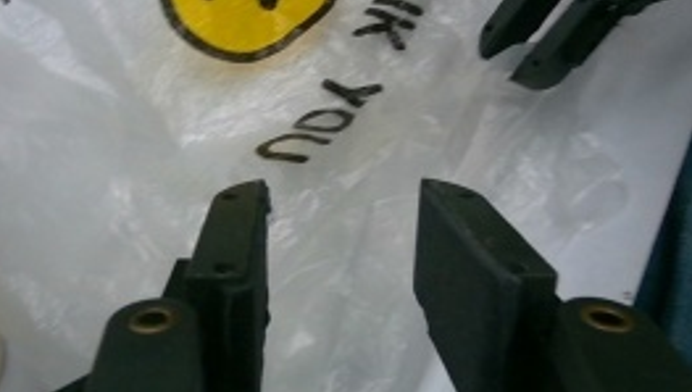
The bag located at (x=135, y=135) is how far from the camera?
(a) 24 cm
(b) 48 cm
(a) 24 cm
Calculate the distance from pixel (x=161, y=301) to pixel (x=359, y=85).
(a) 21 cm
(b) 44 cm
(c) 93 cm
(a) 21 cm
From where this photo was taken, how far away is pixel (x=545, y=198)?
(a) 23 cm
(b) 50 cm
(a) 23 cm
